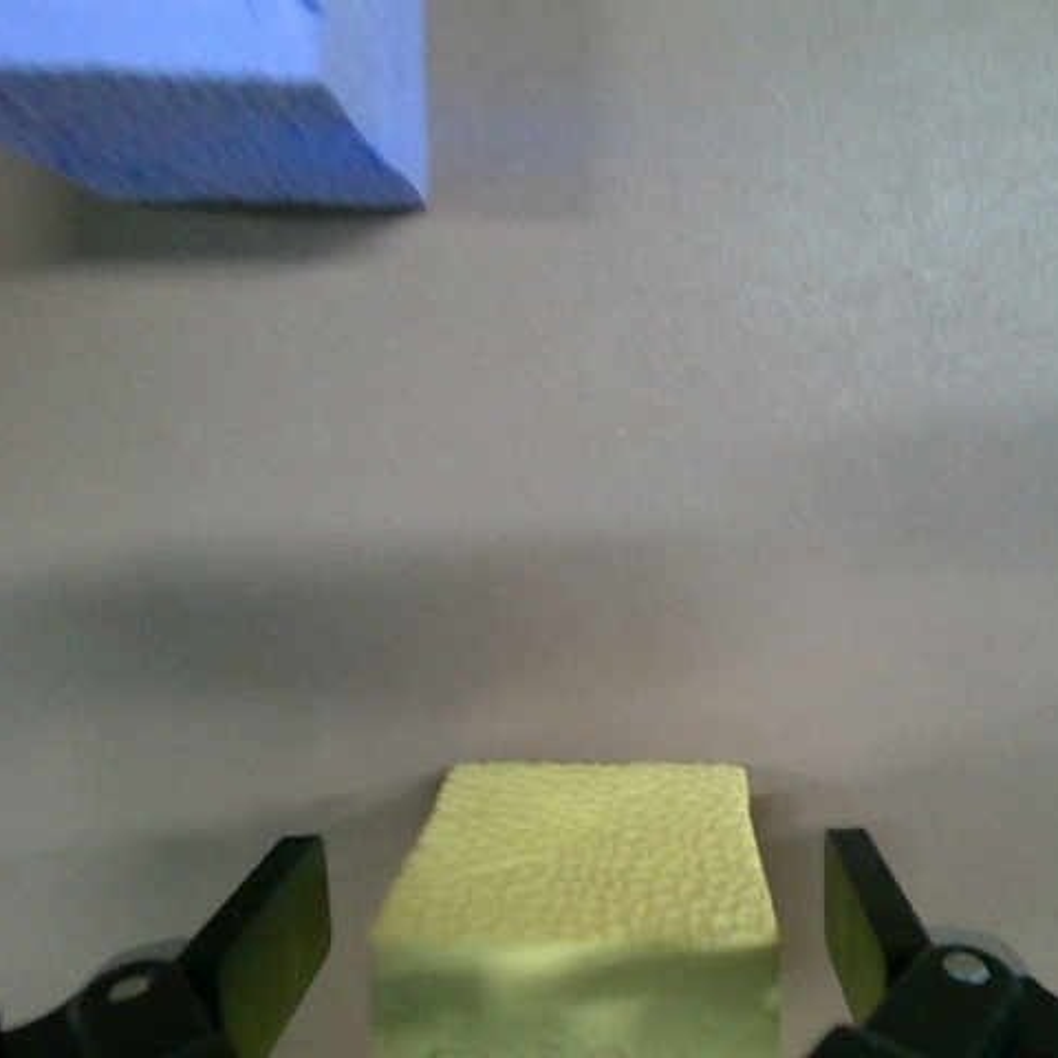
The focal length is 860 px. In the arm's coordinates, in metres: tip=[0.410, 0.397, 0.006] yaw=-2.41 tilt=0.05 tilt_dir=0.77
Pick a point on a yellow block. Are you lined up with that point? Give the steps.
Yellow block: pixel (580, 904)
Where the gripper would land: (579, 843)
Offset right in the image: about 0.005 m
Offset up in the image: about 0.012 m (measured in the arm's xy plane; from this camera angle, the point appears below the landing spot)
Image right, in the arm's axes = (cos(yaw), sin(yaw)) = (cos(-2.41), sin(-2.41)) = (-0.744, -0.668)
Image up, in the arm's axes = (-sin(yaw), cos(yaw)) = (0.668, -0.744)
Move = offset right * image right + offset up * image up = 0.005 * (-0.744, -0.668) + 0.012 * (0.668, -0.744) = (0.004, -0.012) m
New position = tip + move = (0.410, 0.397) + (0.004, -0.012) = (0.414, 0.385) m
Distance to move = sqrt(0.004^2 + (-0.012)^2) = 0.013 m
Lined up (within 0.02 m)? 0.013 < 0.02, so yes
